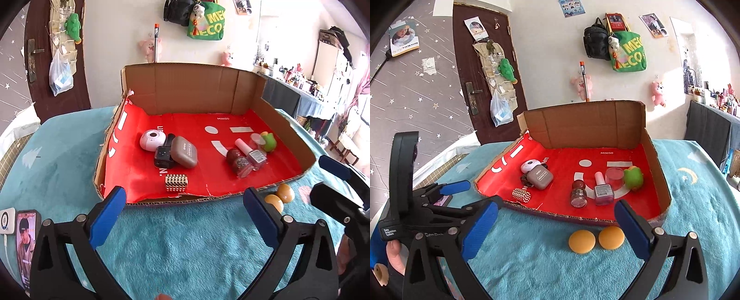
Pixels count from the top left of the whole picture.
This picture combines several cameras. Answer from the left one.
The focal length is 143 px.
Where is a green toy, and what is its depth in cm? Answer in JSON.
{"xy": [268, 140], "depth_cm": 27.2}
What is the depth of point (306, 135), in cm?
38.0
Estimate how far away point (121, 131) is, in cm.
25.1
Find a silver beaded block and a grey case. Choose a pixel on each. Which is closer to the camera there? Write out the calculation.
Silver beaded block: at (176, 182), depth ≈ 19.1 cm
Grey case: at (185, 151), depth ≈ 22.6 cm
Comparison: 19.1 < 22.6
Closer: silver beaded block
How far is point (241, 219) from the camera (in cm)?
17.8
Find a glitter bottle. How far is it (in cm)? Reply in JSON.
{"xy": [240, 161], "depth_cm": 22.6}
